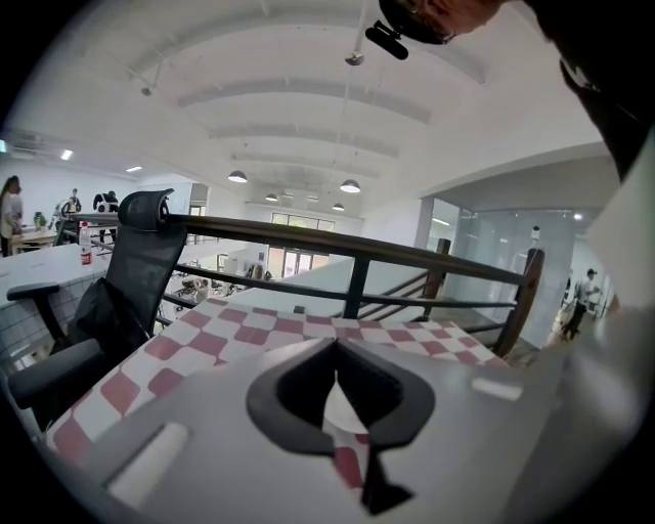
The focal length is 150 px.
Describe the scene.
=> A wide-angle view shows a red-and-white checked surface beside a dark railing, with a black office chair on the left. Behind it is a bright, white indoor space with an arched ceiling and hanging lamps. A few people are around, including one leaning in close at the top right.
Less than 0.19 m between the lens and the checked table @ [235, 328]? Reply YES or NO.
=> NO
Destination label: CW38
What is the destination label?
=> CW38
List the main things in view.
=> Office chair, checked surface, railing, bottle, hanging lamps, people
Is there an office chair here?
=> Yes, a black one.
